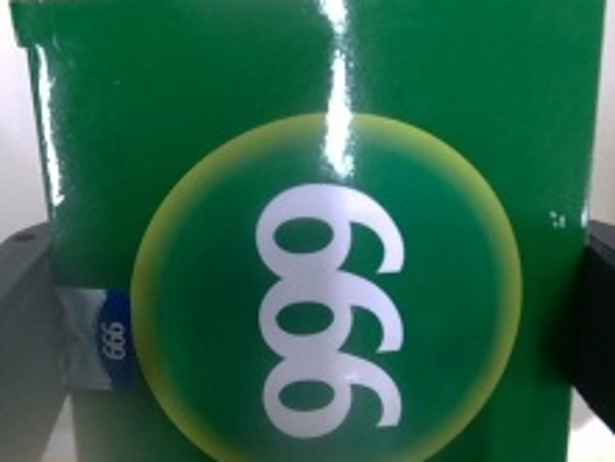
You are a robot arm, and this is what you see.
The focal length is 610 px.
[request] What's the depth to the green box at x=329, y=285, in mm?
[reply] Looks like 80 mm.
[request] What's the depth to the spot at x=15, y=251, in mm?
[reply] Looks like 81 mm.
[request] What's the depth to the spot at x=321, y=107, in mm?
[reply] Looks like 76 mm.
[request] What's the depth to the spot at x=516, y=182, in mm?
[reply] Looks like 81 mm.
